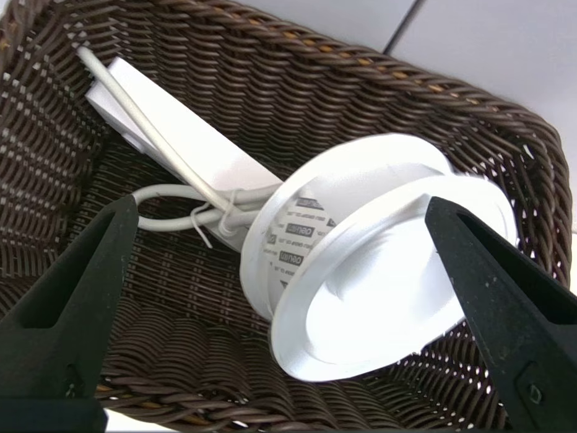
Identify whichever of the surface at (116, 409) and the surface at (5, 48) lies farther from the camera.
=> surface at (5, 48)
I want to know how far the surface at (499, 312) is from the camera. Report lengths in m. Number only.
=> 0.091
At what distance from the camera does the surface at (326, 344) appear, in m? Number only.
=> 0.155
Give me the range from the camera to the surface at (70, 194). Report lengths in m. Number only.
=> 0.240
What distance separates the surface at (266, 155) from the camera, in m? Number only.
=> 0.295
